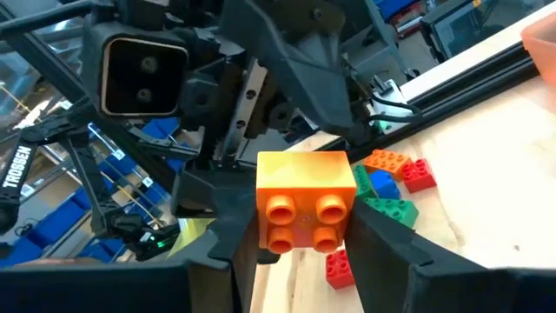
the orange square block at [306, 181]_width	1.2 inches.
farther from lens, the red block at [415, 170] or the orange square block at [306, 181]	The red block.
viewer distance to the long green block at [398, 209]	12.3 inches.
